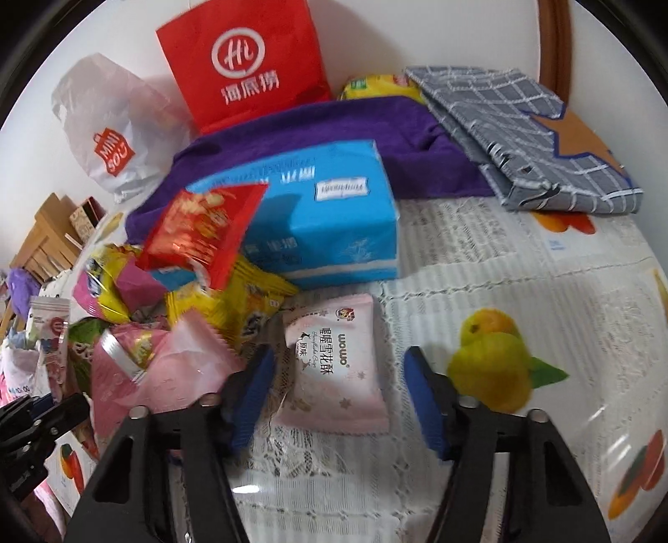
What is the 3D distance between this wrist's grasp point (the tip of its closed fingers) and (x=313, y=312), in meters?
0.031

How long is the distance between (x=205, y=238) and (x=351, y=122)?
0.294 metres

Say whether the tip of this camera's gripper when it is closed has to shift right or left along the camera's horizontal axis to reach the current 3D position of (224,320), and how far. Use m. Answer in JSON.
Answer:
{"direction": "left", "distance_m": 0.055}

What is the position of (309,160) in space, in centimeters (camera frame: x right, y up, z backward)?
(-1.8, 7.6, -14.3)

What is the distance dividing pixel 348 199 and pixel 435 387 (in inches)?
3.56

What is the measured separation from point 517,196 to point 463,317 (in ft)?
0.365

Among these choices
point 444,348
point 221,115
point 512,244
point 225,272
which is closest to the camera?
point 225,272

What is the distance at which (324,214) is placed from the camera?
117 millimetres

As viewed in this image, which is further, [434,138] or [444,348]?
[434,138]

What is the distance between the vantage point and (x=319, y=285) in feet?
0.516

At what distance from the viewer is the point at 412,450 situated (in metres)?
0.098

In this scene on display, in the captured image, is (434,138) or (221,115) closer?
(434,138)

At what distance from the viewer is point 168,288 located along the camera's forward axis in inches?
5.86

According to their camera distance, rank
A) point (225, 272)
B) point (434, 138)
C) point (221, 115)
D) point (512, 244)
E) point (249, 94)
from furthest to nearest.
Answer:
point (221, 115) → point (249, 94) → point (434, 138) → point (512, 244) → point (225, 272)

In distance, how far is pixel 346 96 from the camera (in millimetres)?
311

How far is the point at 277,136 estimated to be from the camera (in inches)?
12.52

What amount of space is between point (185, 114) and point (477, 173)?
47.3 cm

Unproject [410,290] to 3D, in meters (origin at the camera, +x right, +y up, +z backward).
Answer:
(0.043, -0.004, -0.151)

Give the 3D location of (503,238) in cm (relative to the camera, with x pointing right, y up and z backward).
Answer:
(12.2, 3.4, -16.1)

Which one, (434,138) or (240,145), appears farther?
(240,145)

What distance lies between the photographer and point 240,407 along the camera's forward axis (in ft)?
0.237

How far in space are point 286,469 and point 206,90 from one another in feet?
1.535

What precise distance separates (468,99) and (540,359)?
349 mm

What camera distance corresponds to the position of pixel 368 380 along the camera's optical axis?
0.373ft

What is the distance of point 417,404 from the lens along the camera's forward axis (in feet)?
0.293

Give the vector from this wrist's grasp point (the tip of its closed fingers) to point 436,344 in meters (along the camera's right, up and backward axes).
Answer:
(0.051, 0.004, 0.000)

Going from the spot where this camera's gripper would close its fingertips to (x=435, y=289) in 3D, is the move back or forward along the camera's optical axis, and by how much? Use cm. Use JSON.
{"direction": "forward", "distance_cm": 1.9}
